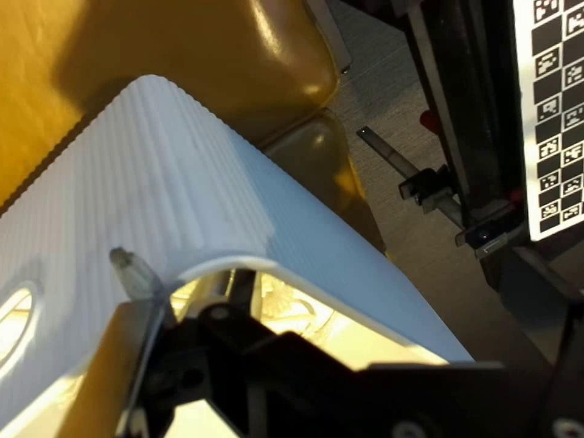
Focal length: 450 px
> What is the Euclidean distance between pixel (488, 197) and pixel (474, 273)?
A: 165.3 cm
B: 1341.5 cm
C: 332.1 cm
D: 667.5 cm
A
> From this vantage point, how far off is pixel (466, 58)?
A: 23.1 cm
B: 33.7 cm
B
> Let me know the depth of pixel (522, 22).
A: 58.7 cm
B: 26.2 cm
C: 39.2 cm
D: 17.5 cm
B
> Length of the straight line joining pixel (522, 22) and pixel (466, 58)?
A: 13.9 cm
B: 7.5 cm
B
